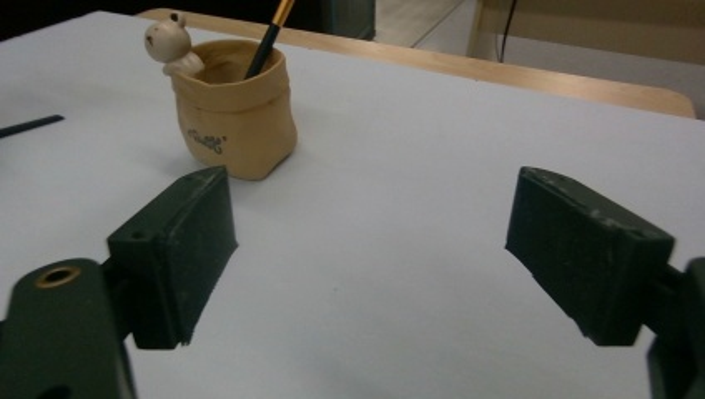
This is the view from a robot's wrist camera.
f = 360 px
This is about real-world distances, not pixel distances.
The spot at (218, 102) and the spot at (428, 83) sit about 23 centimetres from each other.
Between the spot at (662, 135) and the spot at (266, 226), the one that comes first in depth is the spot at (266, 226).
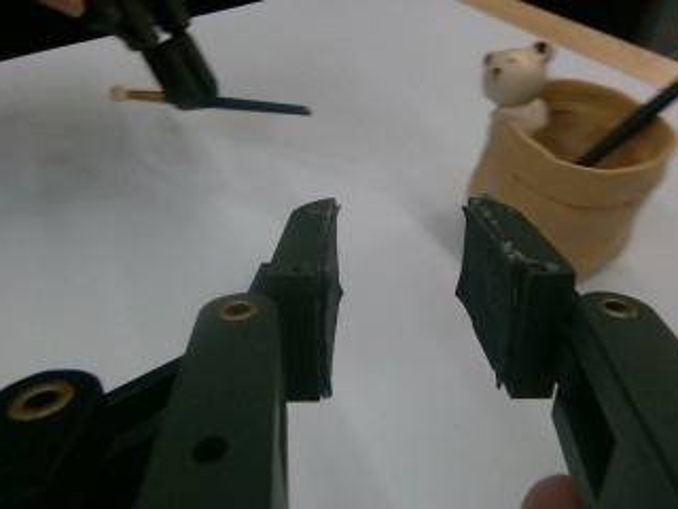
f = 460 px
The spot at (90, 240) and the spot at (507, 232) sit about 27 centimetres from each other.
Between the spot at (18, 317) and the spot at (507, 232), the one that comes first in depth is the spot at (507, 232).
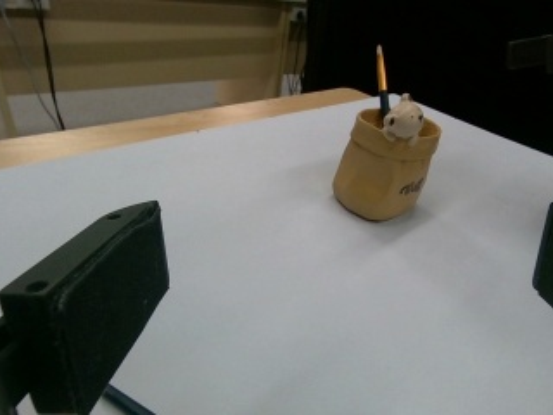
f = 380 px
The spot at (524, 208) and the spot at (372, 173) sit about 19 centimetres from each other.
Between the spot at (11, 154) and the spot at (493, 296), the one that comes first in depth is the spot at (493, 296).
